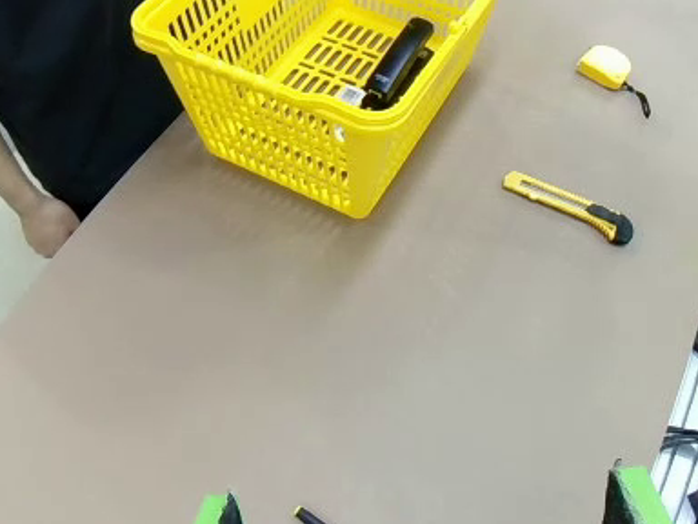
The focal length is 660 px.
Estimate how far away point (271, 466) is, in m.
0.526
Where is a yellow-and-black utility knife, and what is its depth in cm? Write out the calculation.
Location: (606, 219)
Edge pixels: (507, 172), (632, 236)
Apparent size = √((632 − 507)² + (236 − 172)²) = 140 px
Physical size ≈ 14.6 cm
Distance from the camera = focal length × physical size ÷ apparent size = 660 × 14.6 ÷ 140 = 68.8 cm
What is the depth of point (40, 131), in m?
0.703
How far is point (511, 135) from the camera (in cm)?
70.6
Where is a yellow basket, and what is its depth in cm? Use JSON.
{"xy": [282, 15], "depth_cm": 68.4}
